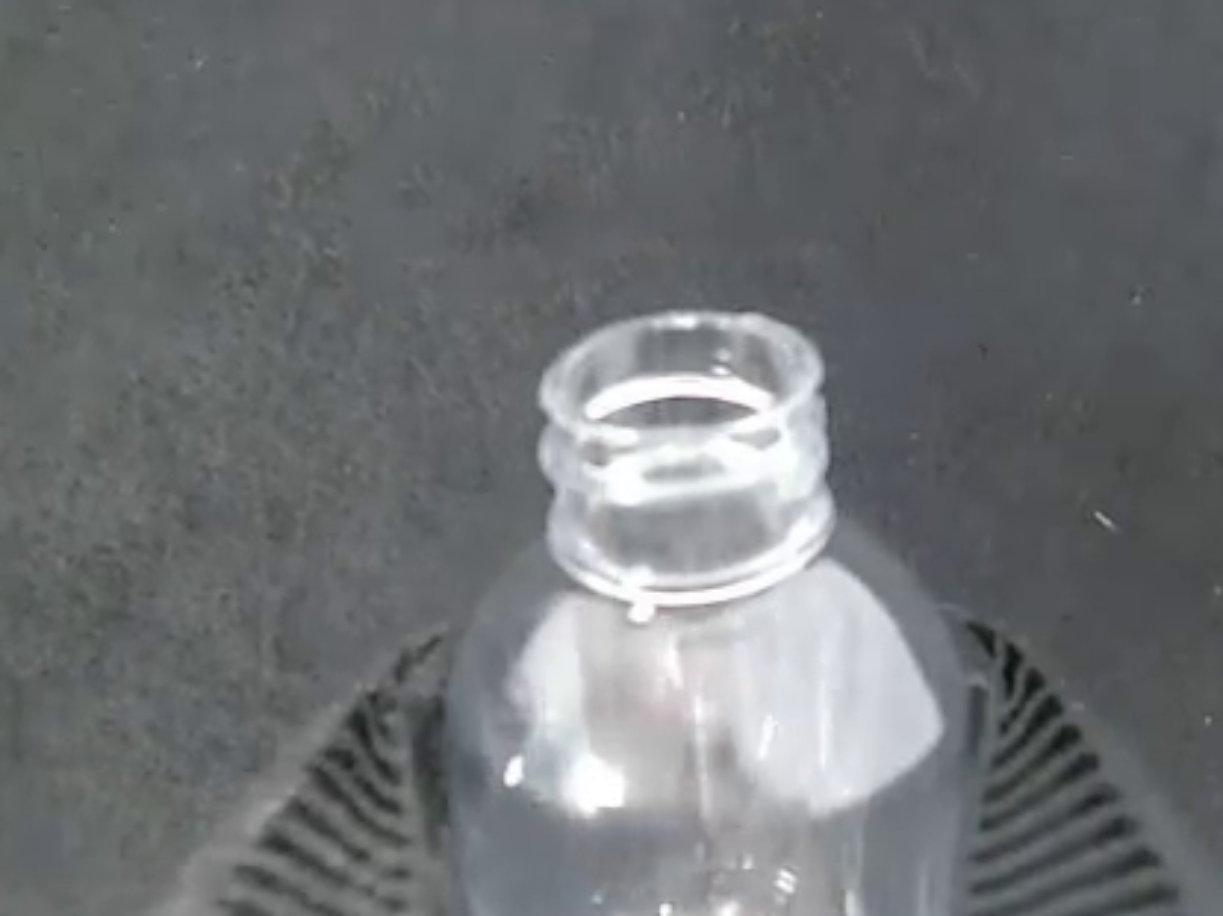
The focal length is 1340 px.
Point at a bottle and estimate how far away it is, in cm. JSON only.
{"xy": [702, 702], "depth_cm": 11.3}
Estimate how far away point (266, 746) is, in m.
0.21
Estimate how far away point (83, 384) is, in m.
0.21
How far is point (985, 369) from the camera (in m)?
0.21
